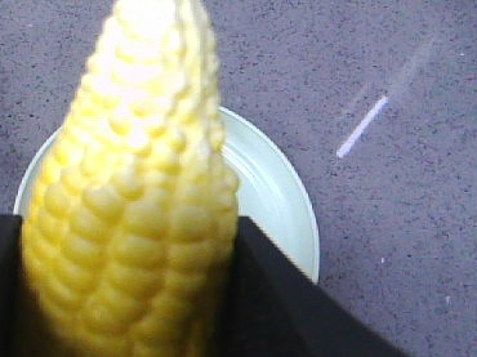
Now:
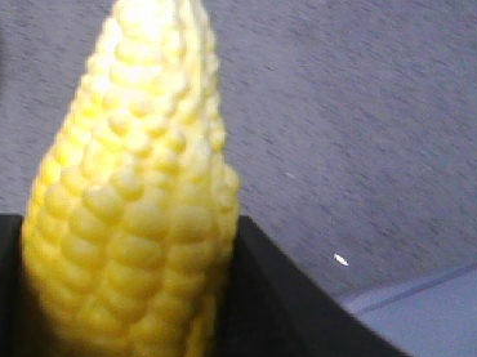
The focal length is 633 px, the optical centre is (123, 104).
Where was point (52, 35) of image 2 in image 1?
[396, 251]
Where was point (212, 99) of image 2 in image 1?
moved
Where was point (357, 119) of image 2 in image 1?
out of view
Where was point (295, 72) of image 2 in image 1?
out of view
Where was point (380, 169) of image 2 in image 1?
out of view
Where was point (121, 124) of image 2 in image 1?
moved
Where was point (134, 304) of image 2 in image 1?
moved
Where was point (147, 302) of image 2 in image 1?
moved
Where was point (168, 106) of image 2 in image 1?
moved
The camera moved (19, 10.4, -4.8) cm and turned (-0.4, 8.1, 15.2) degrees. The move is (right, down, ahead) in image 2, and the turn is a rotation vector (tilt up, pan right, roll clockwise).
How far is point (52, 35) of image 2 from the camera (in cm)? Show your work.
Same point in image 1: (396, 251)
Lens distortion: small
Corrected for the turn = (396, 251) rotated by (0.4, -8.1, -15.2) degrees = (322, 178)
Parallax in x = 322 - 52 = 270 px
Pixels from centre = 322 - 123 = 199 px
Depth = (focal length · move right - pixels from centre · move ahead) / parallax = (633 · 19 - 199 · (-4.8)) / 270 = (12027 - (-955.2)) / 270 = 12982.2 / 270 = 48.1 cm
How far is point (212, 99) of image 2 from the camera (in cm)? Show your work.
Same point in image 1: it moved, so can't triangulate
Depth by eye ≈ 10.4 cm
